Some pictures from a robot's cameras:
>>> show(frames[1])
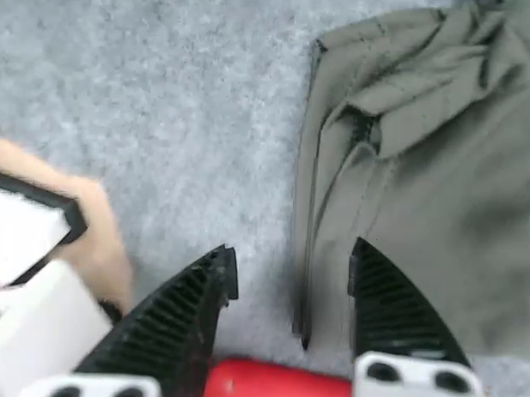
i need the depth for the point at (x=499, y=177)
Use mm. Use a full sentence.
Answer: The point at (x=499, y=177) has a depth from the camera of 135 mm.
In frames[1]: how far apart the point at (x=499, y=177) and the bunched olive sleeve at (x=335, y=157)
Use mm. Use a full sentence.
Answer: A straight line from the point at (x=499, y=177) to the bunched olive sleeve at (x=335, y=157) would be 57 mm long.
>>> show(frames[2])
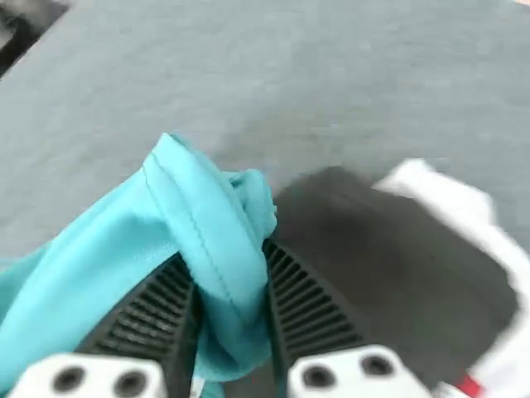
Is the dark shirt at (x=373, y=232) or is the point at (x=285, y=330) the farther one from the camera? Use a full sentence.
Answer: Comparing the point at (x=285, y=330) and the dark shirt at (x=373, y=232), the more distant object is the dark shirt at (x=373, y=232).
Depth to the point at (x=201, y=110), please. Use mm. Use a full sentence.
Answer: Relative to the camera, the point at (x=201, y=110) sits at a depth of 348 mm.
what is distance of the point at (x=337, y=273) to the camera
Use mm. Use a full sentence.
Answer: From the viewpoint of this photo, the point at (x=337, y=273) is 247 mm away.
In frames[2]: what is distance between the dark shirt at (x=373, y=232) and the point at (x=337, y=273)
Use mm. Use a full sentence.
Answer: The actual distance between the dark shirt at (x=373, y=232) and the point at (x=337, y=273) is close to 36 mm.
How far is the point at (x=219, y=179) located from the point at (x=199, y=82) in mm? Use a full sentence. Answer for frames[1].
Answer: The point at (x=219, y=179) and the point at (x=199, y=82) are 35 mm apart.
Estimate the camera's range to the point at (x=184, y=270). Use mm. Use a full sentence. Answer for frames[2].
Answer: From where the picture was taken, the point at (x=184, y=270) is about 113 mm away.
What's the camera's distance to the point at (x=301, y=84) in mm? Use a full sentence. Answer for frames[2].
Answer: Relative to the camera, the point at (x=301, y=84) sits at a depth of 327 mm.
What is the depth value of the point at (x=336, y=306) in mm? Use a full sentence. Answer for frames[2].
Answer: Looking through the camera, the point at (x=336, y=306) is about 96 mm away.
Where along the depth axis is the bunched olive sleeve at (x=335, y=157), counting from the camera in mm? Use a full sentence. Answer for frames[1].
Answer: The bunched olive sleeve at (x=335, y=157) appears at a camera distance of 134 mm.
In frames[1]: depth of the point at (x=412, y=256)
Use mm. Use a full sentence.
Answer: The point at (x=412, y=256) has a depth from the camera of 151 mm.
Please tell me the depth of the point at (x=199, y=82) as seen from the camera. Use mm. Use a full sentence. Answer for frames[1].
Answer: The distance between the lens and the point at (x=199, y=82) is 124 mm.
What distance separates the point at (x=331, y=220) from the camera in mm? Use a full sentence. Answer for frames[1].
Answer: The distance from the camera to the point at (x=331, y=220) comes out to 146 mm.
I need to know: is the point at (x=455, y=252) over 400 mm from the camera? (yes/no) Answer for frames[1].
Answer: No
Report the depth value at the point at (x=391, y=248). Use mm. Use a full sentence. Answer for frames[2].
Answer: The distance from the camera to the point at (x=391, y=248) is 243 mm.
